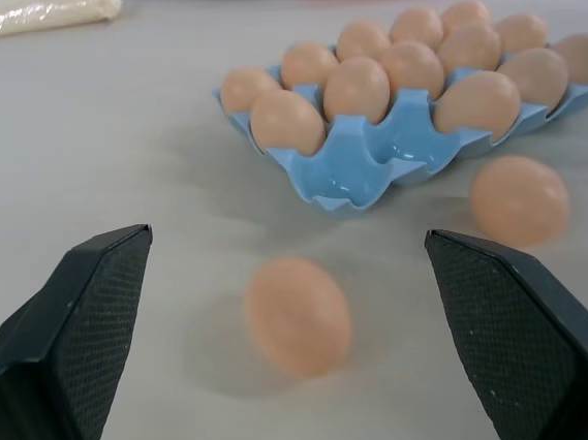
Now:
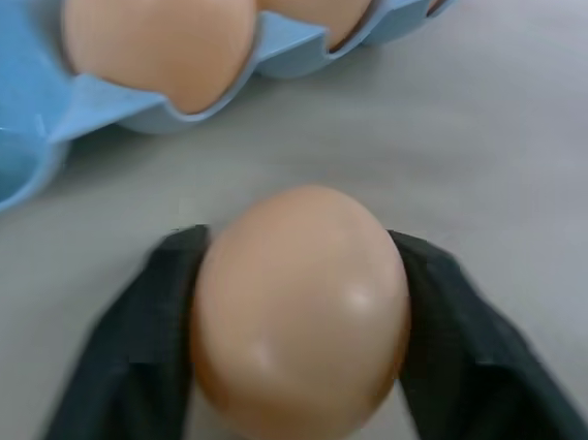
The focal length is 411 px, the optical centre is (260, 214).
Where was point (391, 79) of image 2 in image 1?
out of view
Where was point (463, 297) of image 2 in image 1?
on the gripper
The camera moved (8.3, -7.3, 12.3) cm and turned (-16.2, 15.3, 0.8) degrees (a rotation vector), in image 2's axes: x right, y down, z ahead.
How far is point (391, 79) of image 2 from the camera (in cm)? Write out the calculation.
In image 1: out of view, so can't triangulate
Estimated depth ~ 14.1 cm
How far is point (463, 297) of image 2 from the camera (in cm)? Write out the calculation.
In image 1: it moves with the camera, so can't triangulate
Estimated depth ~ 6.7 cm
